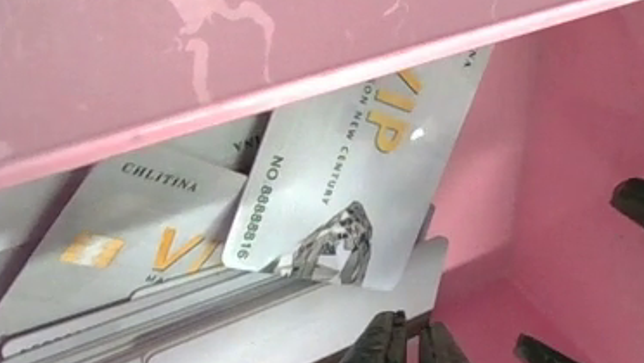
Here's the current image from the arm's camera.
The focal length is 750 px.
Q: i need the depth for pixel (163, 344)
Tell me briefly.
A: Estimated at 18.3 centimetres.
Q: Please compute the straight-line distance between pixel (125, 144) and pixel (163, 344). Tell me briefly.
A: Best guess: 10.6 centimetres.
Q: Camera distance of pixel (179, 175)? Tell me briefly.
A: The depth is 16.0 centimetres.
